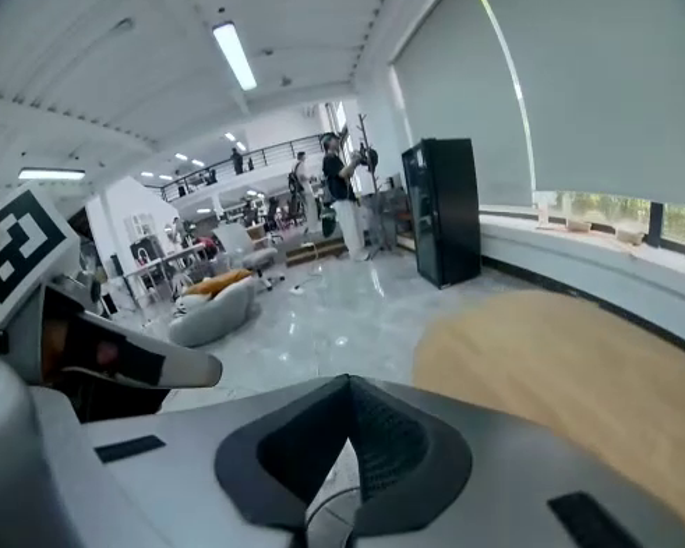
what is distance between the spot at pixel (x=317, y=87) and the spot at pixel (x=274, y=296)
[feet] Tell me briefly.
Approximately 11.3 feet.
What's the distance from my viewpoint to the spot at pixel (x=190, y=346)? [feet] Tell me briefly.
4.8 feet or so.
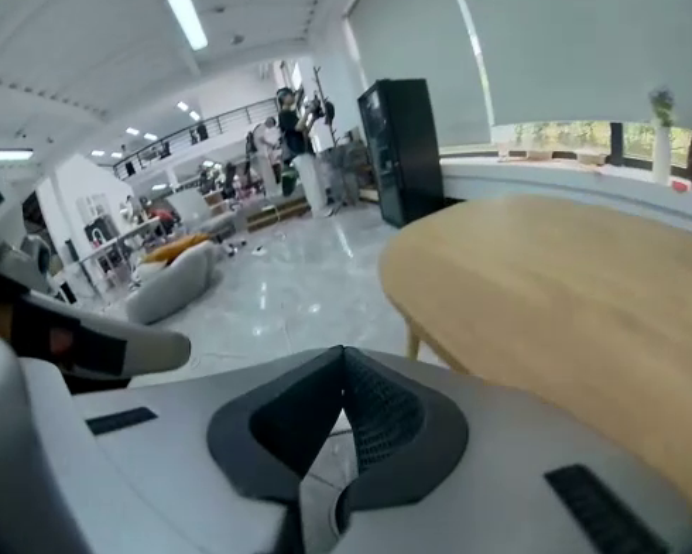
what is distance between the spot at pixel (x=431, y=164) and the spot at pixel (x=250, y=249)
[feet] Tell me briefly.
Approximately 6.3 feet.
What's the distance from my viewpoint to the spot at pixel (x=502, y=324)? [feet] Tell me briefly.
0.6 feet or so.
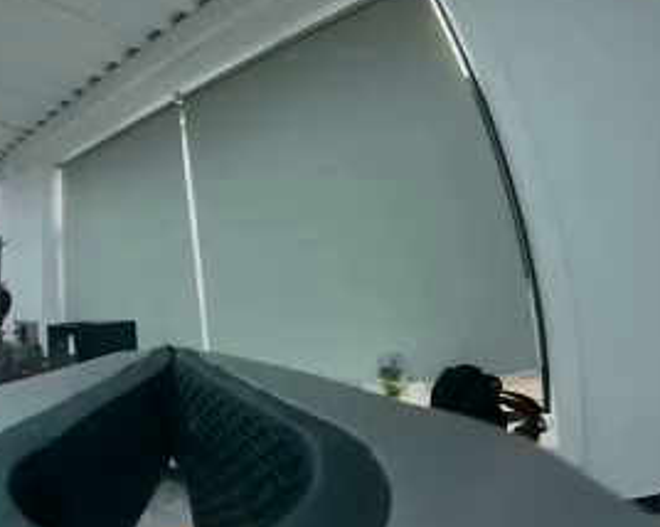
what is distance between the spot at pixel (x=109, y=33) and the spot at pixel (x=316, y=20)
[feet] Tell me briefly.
Approximately 4.3 feet.
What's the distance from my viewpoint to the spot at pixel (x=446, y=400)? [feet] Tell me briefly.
5.0 feet or so.
